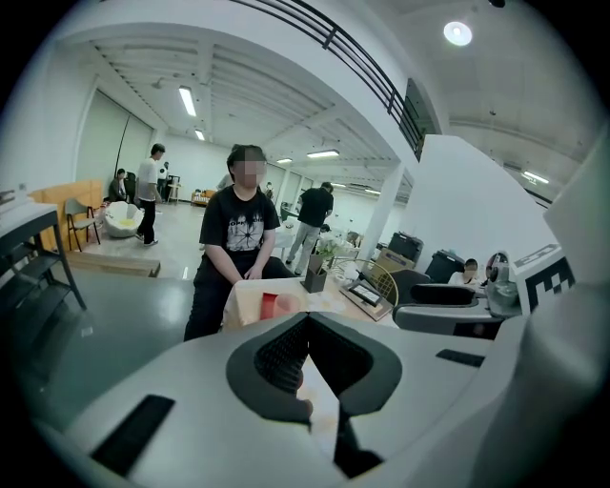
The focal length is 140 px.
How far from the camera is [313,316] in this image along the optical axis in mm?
97

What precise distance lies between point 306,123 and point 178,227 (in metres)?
3.518

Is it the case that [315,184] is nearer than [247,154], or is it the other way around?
[247,154]

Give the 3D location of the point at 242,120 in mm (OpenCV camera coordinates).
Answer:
(-1539, -2978, 2684)

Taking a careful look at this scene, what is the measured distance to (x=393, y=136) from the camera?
6.199ft

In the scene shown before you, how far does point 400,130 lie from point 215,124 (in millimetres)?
4631

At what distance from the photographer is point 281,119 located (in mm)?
2485

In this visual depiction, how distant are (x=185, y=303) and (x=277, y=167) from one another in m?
5.030

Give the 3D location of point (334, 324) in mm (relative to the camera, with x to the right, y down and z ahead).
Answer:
(18, 53, 85)

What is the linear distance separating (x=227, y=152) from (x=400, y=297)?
6.420 meters

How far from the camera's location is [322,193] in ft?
7.145

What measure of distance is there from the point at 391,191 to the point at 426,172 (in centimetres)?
132.3

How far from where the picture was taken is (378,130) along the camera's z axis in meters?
1.669

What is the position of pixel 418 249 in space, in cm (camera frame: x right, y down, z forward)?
(202.3, 11.1, 219.0)

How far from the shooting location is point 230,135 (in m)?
3.711

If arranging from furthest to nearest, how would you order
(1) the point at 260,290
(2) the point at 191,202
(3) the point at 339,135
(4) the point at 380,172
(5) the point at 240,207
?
(2) the point at 191,202, (4) the point at 380,172, (3) the point at 339,135, (5) the point at 240,207, (1) the point at 260,290

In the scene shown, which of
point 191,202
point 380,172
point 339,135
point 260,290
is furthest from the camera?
point 191,202

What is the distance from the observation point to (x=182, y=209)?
381.9 centimetres

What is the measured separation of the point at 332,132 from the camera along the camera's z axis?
2.571 meters

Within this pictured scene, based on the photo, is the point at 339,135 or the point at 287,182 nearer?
the point at 339,135

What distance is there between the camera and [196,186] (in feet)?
14.338

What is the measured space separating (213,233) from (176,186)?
5.519 meters

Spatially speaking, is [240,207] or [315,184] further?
[315,184]
